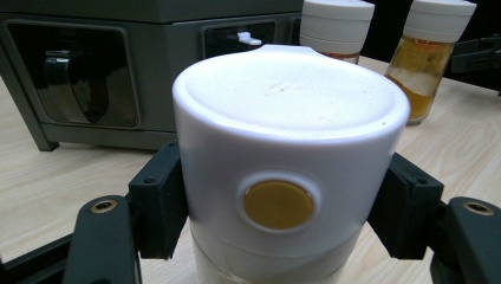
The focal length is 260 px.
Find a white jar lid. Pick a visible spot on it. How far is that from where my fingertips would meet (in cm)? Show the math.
Where the fingertips would meet: pixel (272, 159), depth ≈ 11.4 cm
White jar lid: pixel (334, 19), depth ≈ 21.5 cm
Forward = object depth - fingertip depth = 21.5 - 11.4 = 10.1 cm
Right of the fingertips ≈ 6.2 cm
Down from the fingertips ≈ -11.1 cm
Distance = √(forward² + right² + down²) = √(10.1² + 6.2² + (-11.1)²) = 16.2 cm
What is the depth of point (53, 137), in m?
0.227
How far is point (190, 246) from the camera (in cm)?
15.4
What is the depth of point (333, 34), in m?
0.222
